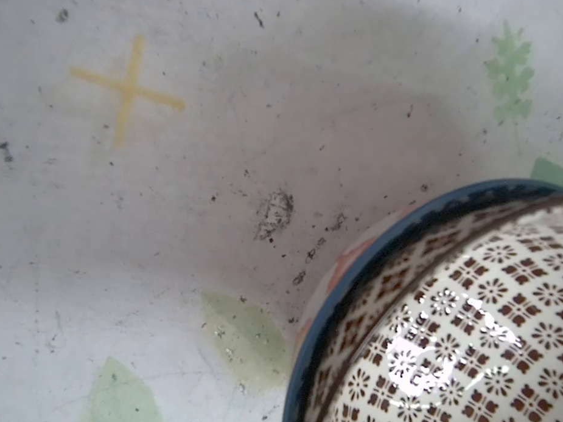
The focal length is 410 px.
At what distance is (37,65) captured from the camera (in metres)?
0.13

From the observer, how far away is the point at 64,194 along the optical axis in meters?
0.14

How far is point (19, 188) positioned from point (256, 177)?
0.238 ft

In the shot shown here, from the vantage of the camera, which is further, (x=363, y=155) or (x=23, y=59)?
(x=363, y=155)

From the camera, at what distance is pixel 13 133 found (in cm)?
13.0

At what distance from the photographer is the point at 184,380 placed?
0.487ft

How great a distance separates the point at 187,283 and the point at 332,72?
85 millimetres

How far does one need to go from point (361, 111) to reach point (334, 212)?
3.5cm

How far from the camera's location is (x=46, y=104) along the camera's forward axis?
0.13 metres

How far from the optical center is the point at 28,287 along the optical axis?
0.446 feet

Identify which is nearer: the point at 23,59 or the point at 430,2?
the point at 23,59

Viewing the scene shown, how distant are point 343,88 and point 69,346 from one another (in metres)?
0.12

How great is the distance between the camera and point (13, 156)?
0.13m

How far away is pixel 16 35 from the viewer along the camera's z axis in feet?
0.42

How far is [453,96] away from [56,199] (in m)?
0.14

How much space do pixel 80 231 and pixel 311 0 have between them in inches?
4.09

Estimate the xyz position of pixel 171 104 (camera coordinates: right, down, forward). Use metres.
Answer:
(-0.035, -0.032, 0.137)

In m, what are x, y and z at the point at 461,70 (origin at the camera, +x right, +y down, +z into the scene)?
(0.069, -0.050, 0.154)

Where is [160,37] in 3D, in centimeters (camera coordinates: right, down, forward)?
(-3.7, -5.0, 13.5)

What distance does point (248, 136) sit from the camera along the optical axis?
14.3cm
